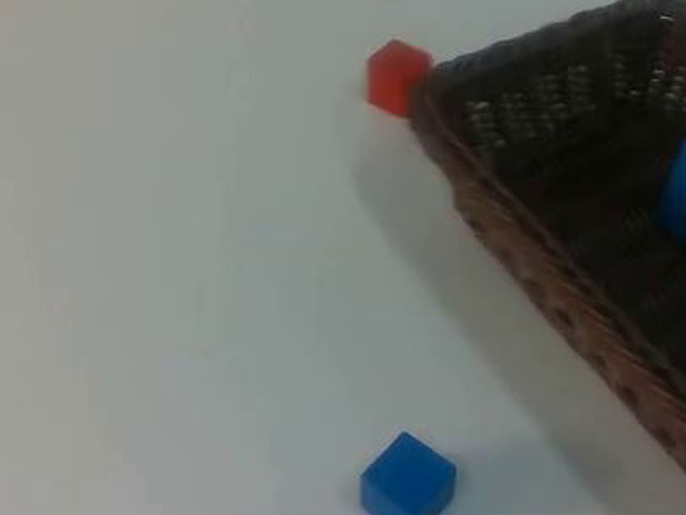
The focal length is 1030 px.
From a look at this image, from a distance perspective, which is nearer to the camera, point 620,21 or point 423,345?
point 423,345

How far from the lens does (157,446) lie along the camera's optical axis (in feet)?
1.497

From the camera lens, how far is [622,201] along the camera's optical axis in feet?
1.785

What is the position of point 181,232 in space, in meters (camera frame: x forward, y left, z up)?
(0.545, 0.084, 0.013)

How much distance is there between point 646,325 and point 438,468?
13.6 cm

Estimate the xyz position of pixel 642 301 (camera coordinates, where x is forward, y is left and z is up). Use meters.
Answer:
(0.497, -0.145, -0.021)

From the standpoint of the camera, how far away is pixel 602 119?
1.899ft

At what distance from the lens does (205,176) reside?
1.881ft

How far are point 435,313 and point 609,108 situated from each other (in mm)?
167

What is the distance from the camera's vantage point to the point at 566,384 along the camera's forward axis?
477 millimetres

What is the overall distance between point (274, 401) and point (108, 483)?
0.263 ft

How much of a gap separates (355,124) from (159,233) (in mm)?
135

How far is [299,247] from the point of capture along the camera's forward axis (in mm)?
537

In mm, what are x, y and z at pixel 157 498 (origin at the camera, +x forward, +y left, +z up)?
(439, 78, -102)

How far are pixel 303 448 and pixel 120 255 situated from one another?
15.0 cm

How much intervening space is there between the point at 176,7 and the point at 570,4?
255 mm

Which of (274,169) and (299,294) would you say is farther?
(274,169)

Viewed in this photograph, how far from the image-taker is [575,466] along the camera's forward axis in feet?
1.468

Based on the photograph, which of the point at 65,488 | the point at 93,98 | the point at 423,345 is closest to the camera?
the point at 65,488

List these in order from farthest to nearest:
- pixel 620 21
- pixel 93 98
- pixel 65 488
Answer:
pixel 93 98 → pixel 620 21 → pixel 65 488

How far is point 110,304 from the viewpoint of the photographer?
1.680ft

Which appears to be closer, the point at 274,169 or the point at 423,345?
the point at 423,345

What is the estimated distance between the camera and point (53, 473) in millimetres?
448
